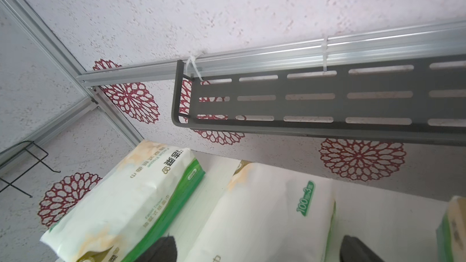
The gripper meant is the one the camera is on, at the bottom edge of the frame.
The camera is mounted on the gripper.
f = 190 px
gap between jaw tips and the green tag in centimetres? Just the number. 5.3
Which direction and how far sideways to align the fingertips with the grey wall rack seen at <450, 100> in centimetres? Just the number. Positive means right. 22.3
What is the depth gap between the gripper fingertips and the grey wall rack seen at <450, 100>, along the approach direction only in centimetres? Just the number. 15.8
Find the gripper-frame vertical offset from the pointing axis to the grey wall rack seen at <450, 100>. Measure in centimetres. Just the number. Count up as positive. 2.6
